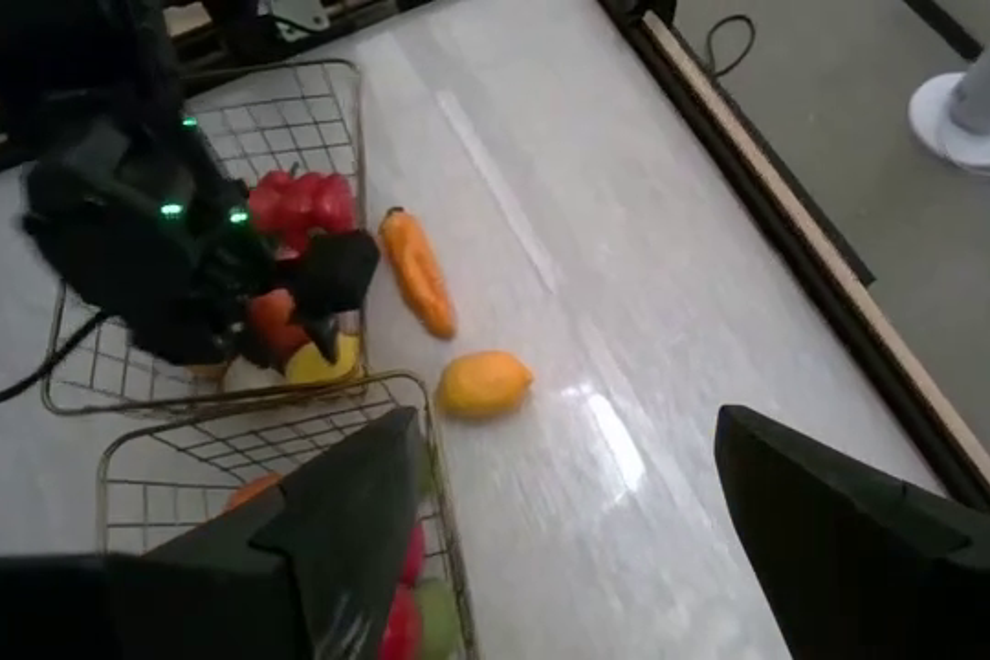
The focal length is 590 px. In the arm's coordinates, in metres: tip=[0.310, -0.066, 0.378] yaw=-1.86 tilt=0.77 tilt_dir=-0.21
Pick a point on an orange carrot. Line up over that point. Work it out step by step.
Orange carrot: pixel (418, 275)
Where the gripper would land: (563, 549)
Offset right in the image ~ -0.120 m
Offset up in the image ~ 0.226 m
Image right, in the arm's axes = (cos(yaw), sin(yaw)) = (cos(-1.86), sin(-1.86)) = (-0.285, -0.958)
Image up, in the arm's axes = (-sin(yaw), cos(yaw)) = (0.958, -0.285)
Move = offset right * image right + offset up * image up = -0.120 * (-0.285, -0.958) + 0.226 * (0.958, -0.285) = (0.251, 0.051) m
Target = tip + move = (0.310, -0.066) + (0.251, 0.051) = (0.561, -0.015) m
Distance to move = sqrt(0.251**2 + 0.051**2) = 0.256 m
Lined up before the move (within 0.02 m)? 0.256 >= 0.02, so no
